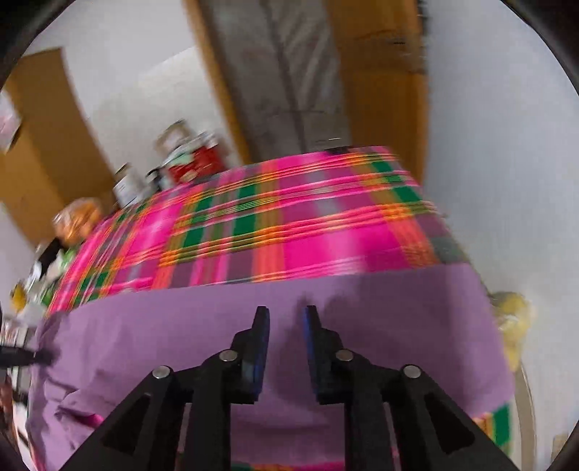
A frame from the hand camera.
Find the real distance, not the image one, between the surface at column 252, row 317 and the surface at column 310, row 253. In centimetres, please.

I get 8.5 cm.

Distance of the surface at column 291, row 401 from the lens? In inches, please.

I'd say 5.1 in.

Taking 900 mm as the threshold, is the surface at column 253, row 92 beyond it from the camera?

yes

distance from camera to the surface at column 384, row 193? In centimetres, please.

It's 25.7 cm away.

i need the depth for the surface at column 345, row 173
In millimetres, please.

Approximately 307 mm.

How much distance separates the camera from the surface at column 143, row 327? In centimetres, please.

It's 19.1 cm away.

